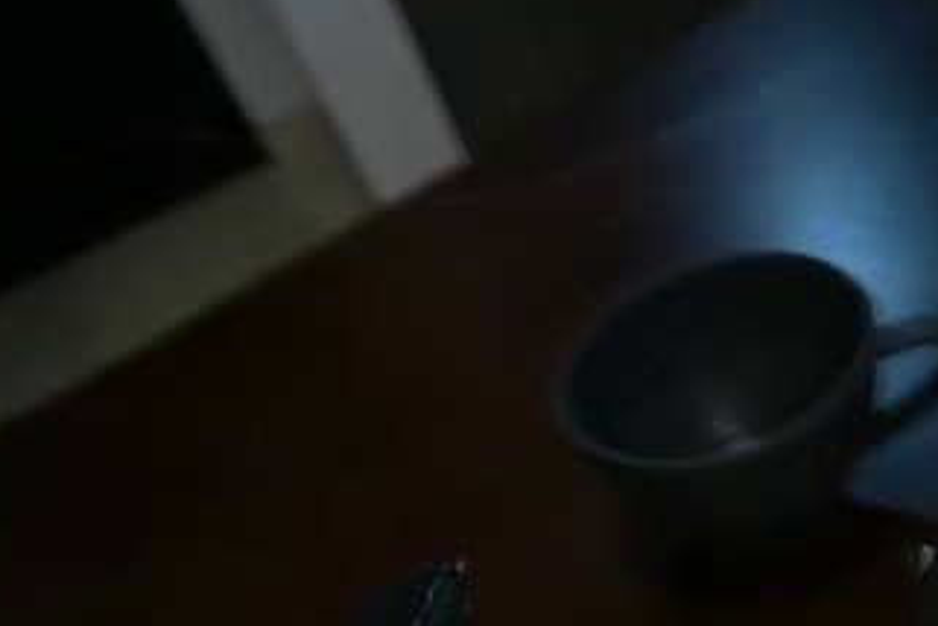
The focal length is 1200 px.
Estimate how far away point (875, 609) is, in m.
0.333
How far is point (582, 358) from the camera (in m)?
0.358
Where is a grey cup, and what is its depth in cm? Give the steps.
Location: (726, 375)
Opposite edges: (629, 492), (853, 278)
Apparent size = sqrt((853 - 629)**2 + (492 - 278)**2) = 310 px
Actual size ~ 8.9 cm
Depth = focal length * actual size / apparent size = 1200 * 8.9 / 310 = 34.5 cm
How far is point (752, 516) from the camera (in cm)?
32.2
